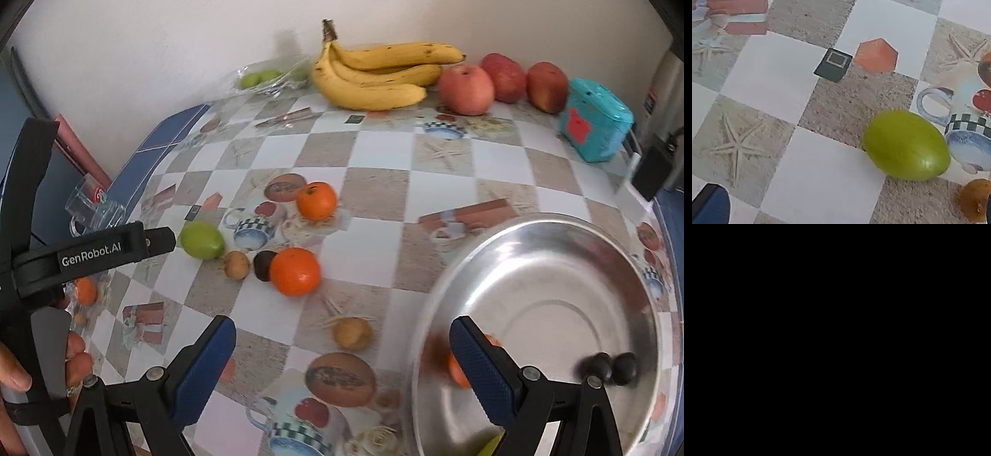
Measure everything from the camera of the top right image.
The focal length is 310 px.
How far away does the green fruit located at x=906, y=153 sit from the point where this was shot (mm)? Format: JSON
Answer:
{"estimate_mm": 165}
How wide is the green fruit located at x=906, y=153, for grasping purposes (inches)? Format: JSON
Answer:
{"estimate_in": 2.1}
